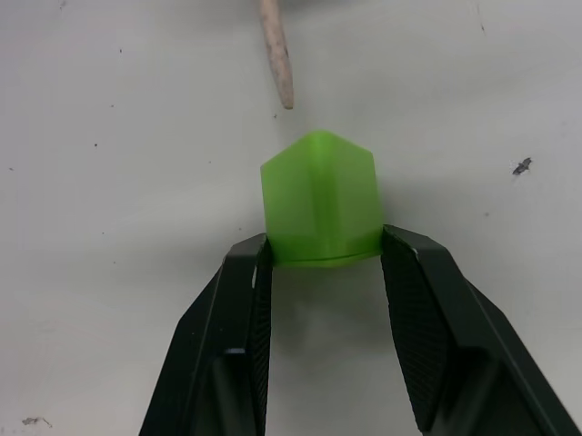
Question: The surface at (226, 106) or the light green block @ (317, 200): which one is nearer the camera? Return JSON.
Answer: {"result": "light green block @ (317, 200)"}

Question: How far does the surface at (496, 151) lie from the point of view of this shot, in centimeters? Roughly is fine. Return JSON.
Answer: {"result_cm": 10}

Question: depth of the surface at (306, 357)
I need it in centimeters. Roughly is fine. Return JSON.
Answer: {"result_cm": 9}

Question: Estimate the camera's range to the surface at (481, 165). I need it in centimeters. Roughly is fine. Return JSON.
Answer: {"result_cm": 10}

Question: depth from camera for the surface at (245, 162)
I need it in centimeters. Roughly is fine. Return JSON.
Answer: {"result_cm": 11}

